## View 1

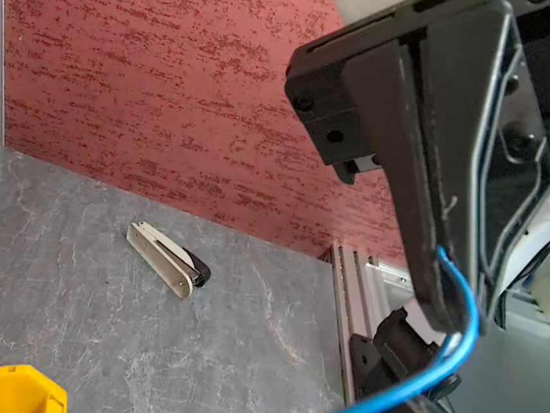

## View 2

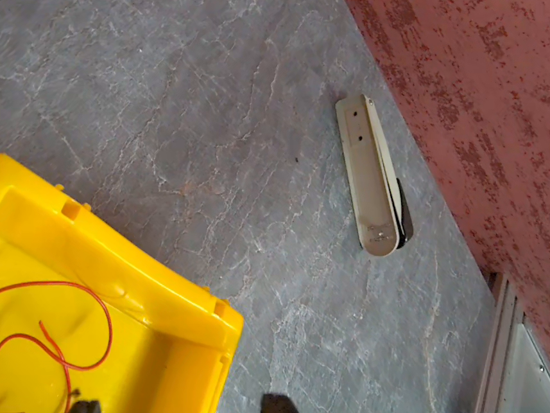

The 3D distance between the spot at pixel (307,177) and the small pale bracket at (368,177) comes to 7.8 cm.
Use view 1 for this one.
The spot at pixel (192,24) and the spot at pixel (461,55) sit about 64.7 cm from each other.
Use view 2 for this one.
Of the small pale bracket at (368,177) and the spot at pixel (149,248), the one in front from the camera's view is the spot at pixel (149,248).
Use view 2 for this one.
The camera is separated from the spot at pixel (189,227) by 31.0 cm.
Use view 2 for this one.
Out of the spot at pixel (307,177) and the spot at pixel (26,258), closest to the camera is the spot at pixel (26,258).
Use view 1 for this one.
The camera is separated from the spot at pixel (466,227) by 11.7 cm.
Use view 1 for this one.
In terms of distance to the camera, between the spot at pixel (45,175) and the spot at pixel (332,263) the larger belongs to the spot at pixel (332,263).
